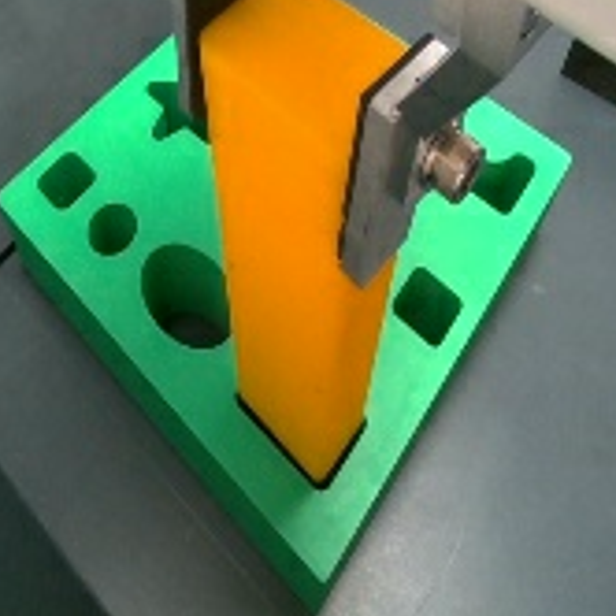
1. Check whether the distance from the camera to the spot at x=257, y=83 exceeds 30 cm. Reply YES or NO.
NO
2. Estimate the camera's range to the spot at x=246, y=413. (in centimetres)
26.5
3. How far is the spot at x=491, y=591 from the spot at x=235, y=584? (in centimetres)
12.1
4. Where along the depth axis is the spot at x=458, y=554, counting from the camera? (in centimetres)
29.3
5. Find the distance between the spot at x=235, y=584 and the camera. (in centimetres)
27.8
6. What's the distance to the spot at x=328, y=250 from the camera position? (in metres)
0.145
